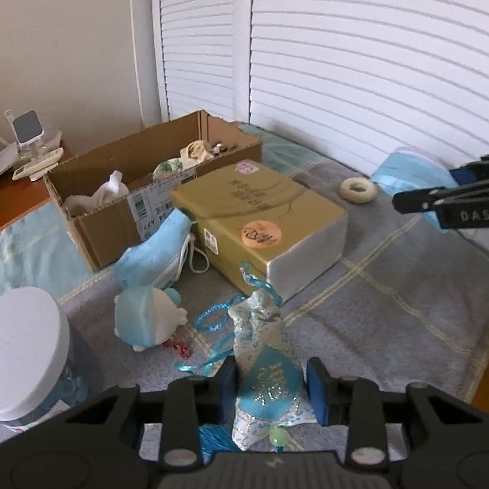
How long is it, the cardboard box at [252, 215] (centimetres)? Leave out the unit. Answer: 15.4
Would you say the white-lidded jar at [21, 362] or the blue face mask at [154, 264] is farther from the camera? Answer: blue face mask
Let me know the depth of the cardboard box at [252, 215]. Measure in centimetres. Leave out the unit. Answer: 24.4
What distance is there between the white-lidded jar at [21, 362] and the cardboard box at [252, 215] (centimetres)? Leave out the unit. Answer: 19.7
